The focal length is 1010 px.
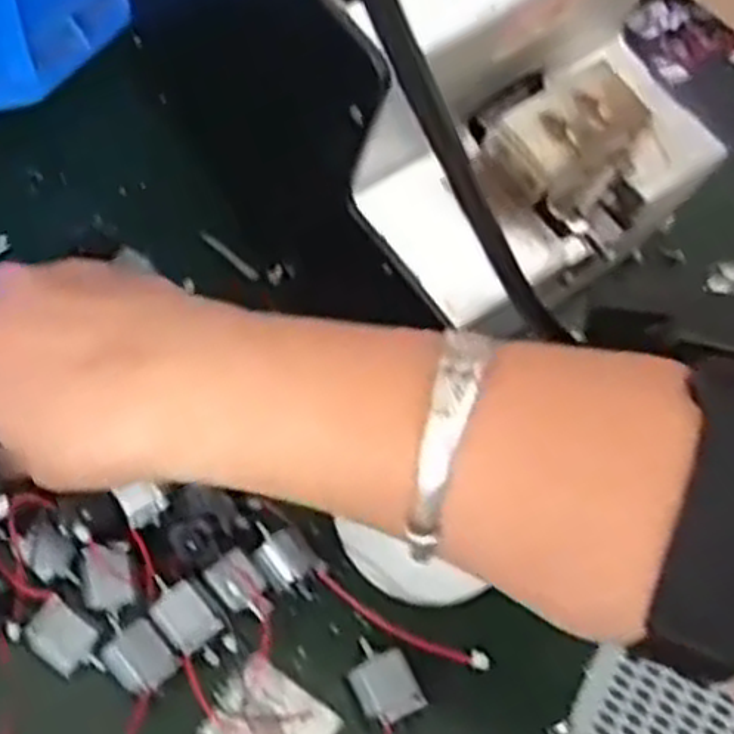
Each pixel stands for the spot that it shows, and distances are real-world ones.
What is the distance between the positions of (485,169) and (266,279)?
106 millimetres

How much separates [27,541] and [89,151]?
16.2 centimetres

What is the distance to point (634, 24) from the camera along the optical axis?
1.394 ft

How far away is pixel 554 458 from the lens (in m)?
0.240

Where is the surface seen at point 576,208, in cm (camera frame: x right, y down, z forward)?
(6.7, -5.2, 34.2)

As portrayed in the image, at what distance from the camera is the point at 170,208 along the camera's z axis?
1.302 feet

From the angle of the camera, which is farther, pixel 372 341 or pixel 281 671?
pixel 281 671

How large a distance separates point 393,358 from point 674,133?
156 millimetres

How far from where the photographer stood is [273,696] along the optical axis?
1.103 feet

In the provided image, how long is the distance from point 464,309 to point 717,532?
11.0 cm

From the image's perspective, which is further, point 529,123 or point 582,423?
point 529,123

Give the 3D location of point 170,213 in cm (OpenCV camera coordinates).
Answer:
(-8.0, -6.2, 39.7)

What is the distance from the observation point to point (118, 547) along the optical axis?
0.329m

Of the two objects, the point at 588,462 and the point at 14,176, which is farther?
the point at 14,176

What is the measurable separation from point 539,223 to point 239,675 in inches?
6.94

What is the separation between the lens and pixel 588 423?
9.48 inches

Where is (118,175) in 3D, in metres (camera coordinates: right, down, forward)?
(-0.101, -0.078, 0.395)

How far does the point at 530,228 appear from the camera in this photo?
0.329 meters

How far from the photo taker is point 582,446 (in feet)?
0.784

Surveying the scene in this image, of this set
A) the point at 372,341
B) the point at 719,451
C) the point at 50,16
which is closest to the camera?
the point at 719,451

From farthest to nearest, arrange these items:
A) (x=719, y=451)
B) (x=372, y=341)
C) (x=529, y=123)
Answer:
(x=529, y=123) > (x=372, y=341) > (x=719, y=451)

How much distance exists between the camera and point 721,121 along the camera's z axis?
43.7cm

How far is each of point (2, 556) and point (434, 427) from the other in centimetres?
16.8
